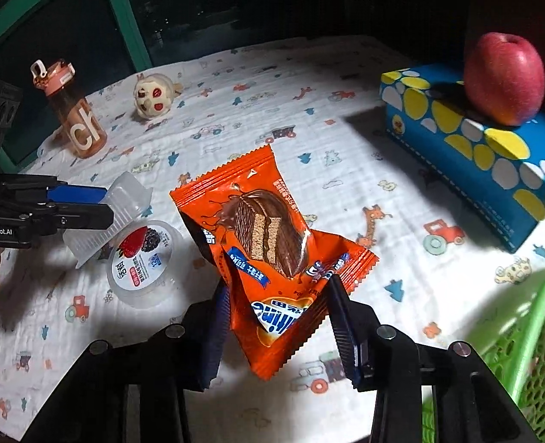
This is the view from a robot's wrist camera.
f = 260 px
Prompt: How far away from the viewer does the plush toy sit, in centimeters?
Response: 41.9

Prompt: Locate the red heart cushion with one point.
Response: Not found

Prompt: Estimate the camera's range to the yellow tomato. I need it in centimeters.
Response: Not found

Prompt: Where in the image do you see the berry yogurt cup, and how far from the camera (in centimeters)?
Response: (143, 263), 22.6 cm

